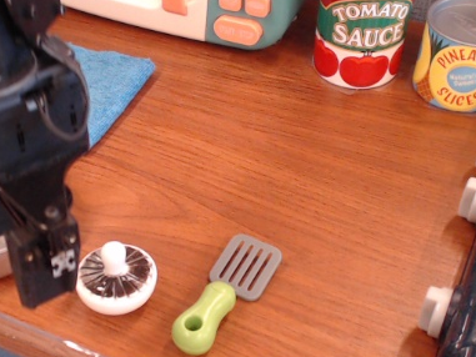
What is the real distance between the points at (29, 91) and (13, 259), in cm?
7.3
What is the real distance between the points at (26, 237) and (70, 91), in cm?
6.2
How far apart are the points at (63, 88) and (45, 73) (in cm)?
1.1
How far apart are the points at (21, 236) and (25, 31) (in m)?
0.082
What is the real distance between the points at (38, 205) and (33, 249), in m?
0.021
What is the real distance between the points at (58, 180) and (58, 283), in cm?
5.6
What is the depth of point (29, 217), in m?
0.312
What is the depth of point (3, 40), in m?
0.279
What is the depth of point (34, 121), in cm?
30.8
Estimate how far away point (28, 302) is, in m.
0.339
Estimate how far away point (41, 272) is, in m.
0.335
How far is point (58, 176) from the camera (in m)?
0.315
